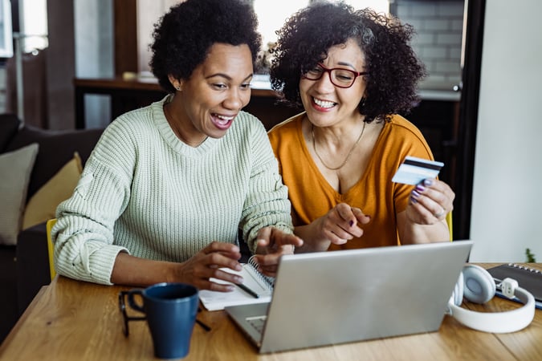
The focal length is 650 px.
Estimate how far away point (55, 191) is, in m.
2.816
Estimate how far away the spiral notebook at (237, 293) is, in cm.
119.8
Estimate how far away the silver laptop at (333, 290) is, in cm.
98.1
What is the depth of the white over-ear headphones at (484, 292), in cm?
114.9
